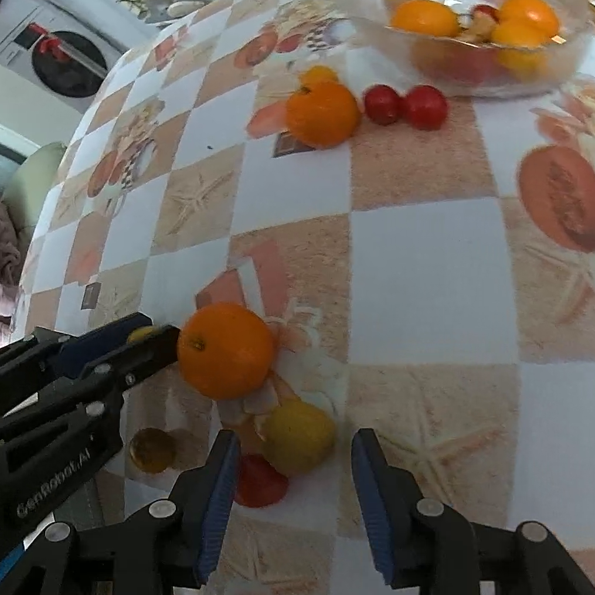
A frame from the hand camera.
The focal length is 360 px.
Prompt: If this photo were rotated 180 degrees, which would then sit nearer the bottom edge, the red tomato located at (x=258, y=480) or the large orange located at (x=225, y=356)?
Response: the large orange

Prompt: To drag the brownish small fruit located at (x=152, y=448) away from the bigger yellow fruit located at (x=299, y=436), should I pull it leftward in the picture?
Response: yes

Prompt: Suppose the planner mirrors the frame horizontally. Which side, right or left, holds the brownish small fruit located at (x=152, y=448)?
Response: right

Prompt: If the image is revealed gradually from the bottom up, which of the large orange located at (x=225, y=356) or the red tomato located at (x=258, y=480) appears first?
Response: the red tomato

